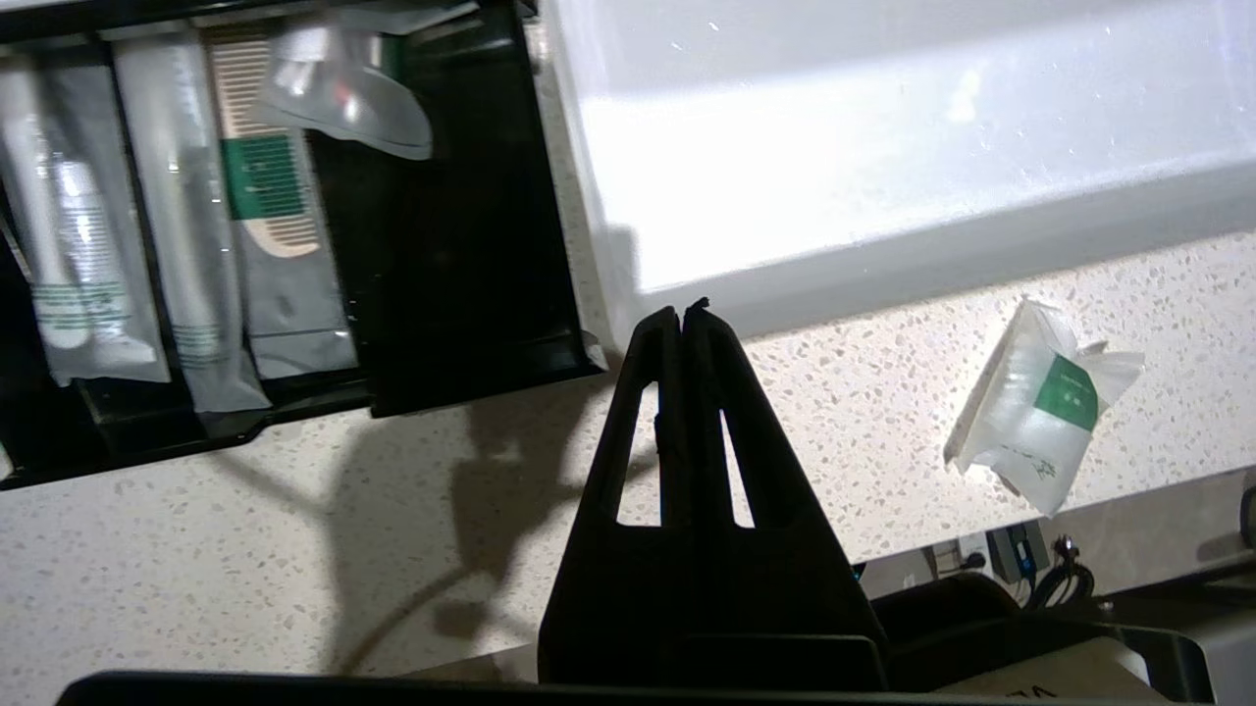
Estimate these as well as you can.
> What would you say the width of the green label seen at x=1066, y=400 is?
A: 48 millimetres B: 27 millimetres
B
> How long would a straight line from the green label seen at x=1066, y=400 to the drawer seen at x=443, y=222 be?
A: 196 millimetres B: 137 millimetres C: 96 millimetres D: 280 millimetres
D
